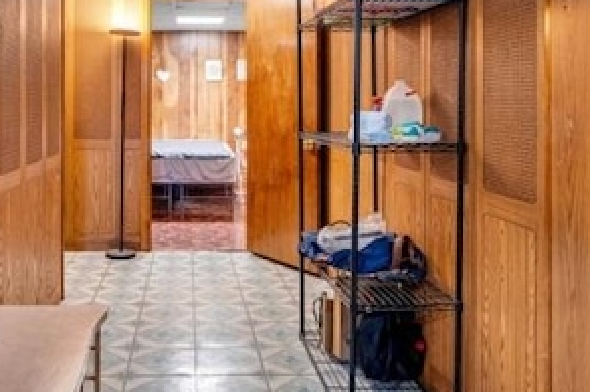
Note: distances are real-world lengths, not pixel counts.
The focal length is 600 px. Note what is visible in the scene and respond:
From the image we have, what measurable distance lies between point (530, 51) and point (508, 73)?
0.17 meters

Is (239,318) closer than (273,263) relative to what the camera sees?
Yes

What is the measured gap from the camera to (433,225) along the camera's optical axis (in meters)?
3.21

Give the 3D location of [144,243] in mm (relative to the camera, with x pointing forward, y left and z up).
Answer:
(5906, 1505, -459)

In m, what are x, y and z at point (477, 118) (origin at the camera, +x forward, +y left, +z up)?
(2.72, -0.76, 0.35)

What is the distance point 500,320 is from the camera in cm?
266

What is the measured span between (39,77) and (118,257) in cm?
254

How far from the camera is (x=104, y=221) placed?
591 centimetres

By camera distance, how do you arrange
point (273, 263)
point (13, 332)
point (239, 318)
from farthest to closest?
point (273, 263)
point (239, 318)
point (13, 332)

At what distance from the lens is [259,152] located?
5618 millimetres

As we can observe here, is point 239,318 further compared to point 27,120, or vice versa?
point 239,318

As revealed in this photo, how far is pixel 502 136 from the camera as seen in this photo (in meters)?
2.55

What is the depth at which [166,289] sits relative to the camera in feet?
15.6

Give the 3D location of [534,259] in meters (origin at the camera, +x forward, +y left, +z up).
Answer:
(2.40, -0.84, -0.21)

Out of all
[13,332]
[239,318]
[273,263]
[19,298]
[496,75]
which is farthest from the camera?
[273,263]

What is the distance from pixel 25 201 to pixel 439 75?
90.1 inches

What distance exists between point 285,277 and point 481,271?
2644 mm

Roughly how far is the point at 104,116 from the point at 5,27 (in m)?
3.13

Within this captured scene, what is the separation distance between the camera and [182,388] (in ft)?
10.4

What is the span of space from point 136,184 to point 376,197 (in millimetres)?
2869

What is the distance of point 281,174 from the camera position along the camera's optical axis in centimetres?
548

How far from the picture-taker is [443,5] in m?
2.93

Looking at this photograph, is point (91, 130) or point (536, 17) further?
point (91, 130)
